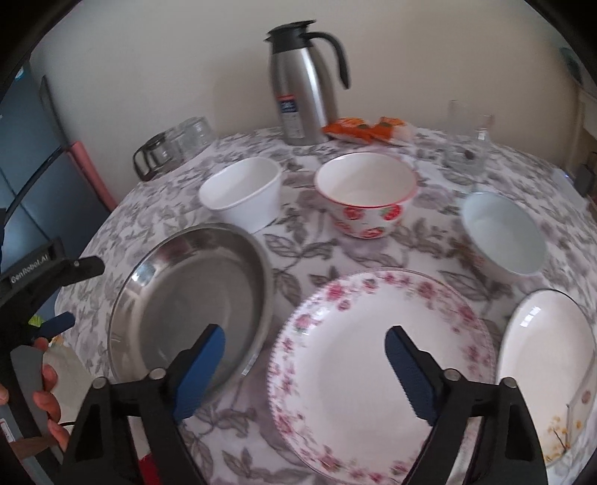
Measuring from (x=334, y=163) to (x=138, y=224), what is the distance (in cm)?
41.7

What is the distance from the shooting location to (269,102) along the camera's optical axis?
507 millimetres

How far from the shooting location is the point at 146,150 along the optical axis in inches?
18.86

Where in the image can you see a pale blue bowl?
[504,235]

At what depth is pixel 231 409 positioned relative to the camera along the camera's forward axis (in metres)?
0.167

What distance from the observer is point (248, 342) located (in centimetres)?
20.6

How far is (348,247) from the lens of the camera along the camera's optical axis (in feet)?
0.818

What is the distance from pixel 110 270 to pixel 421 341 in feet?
1.666

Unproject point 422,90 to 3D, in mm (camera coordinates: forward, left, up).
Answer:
(362, -277, 398)

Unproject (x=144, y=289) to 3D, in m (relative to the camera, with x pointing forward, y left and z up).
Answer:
(0.265, 0.222, -0.037)

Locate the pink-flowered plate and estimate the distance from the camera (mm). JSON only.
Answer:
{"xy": [373, 354], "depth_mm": 173}

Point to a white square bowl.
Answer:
(243, 194)

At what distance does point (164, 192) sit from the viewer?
46.0cm

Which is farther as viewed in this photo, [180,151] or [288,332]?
[180,151]

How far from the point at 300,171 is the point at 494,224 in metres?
0.303

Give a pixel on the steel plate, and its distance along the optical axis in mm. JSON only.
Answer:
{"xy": [187, 299], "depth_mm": 253}

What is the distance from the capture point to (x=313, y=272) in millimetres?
240

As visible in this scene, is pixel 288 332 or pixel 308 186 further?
pixel 308 186

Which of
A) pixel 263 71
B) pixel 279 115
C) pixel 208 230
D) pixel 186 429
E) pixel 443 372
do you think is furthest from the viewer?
pixel 263 71

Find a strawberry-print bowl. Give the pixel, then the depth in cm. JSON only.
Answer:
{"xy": [368, 194], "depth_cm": 29.1}

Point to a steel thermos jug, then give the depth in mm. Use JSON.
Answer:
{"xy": [304, 86], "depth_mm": 334}

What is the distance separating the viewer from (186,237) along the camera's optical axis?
28.2 centimetres

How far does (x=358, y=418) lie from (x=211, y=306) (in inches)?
7.42
